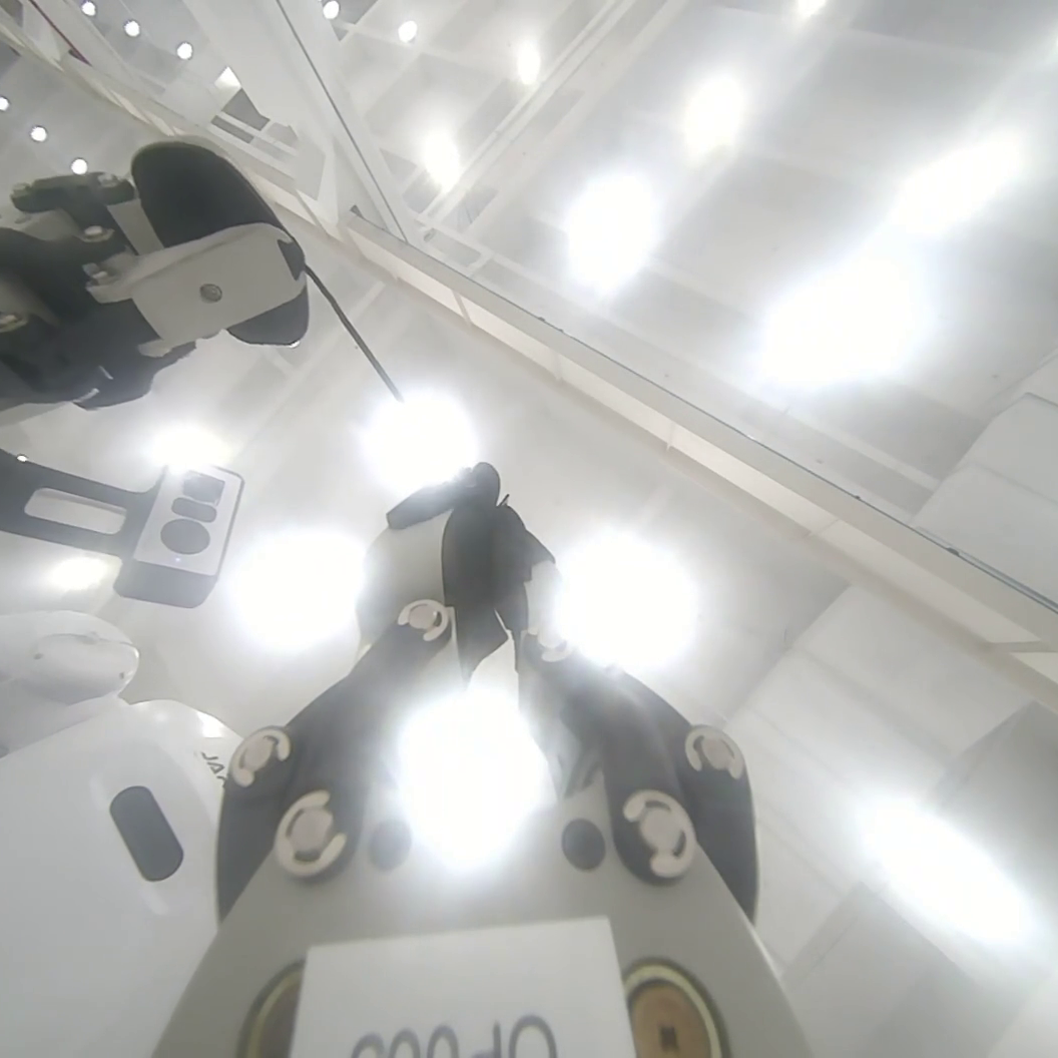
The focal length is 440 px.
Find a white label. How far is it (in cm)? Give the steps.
Position in the image: (542, 990)
Endpoints: (303, 987), (621, 987)
Apparent size = 621 - 303 = 318 px
Real size ≈ 3.5 cm
Distance from the camera = focal length * real size / apparent size = 440 * 3.5 / 318 = 4.8 cm
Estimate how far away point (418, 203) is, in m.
4.994
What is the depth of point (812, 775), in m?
4.886
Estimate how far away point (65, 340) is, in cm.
11.5
